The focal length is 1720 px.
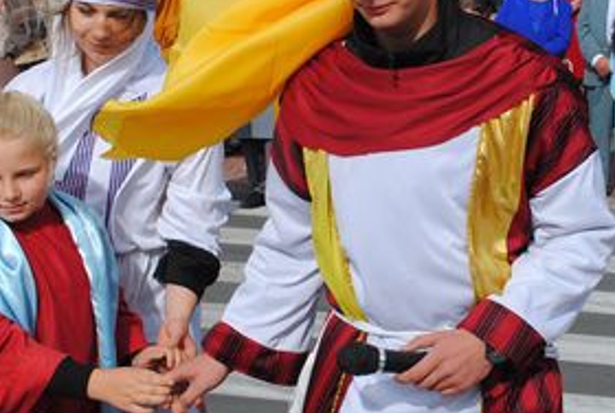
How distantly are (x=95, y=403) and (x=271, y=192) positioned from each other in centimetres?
66

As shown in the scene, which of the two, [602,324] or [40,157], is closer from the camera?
[40,157]

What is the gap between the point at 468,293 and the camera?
3.26m

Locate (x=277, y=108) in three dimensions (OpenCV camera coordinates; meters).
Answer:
(-0.06, -0.20, 3.48)

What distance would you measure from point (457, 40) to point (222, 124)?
0.56 m

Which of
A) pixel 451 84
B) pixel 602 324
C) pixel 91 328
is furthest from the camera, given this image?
pixel 602 324

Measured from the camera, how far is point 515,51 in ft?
10.8

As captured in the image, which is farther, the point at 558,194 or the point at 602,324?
the point at 602,324

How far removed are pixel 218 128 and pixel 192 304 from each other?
1.85 ft

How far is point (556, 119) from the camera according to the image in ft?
10.6

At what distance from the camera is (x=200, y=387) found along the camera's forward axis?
3551 mm

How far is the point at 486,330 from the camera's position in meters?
3.17

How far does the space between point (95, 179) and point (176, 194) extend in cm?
19

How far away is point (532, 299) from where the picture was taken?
319 centimetres

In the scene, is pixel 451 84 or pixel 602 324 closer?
pixel 451 84

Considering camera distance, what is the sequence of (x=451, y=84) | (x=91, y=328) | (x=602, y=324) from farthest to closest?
(x=602, y=324) → (x=91, y=328) → (x=451, y=84)

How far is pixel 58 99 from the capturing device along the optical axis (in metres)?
4.08

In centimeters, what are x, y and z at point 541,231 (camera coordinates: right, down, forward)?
(45, 5, 328)

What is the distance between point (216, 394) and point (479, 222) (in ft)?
14.3

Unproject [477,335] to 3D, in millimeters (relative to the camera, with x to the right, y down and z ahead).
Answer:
(314, 238, 3170)

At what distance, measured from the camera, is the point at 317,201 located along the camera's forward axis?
3.33m

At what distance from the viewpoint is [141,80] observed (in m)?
4.14

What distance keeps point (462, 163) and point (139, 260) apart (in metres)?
1.20
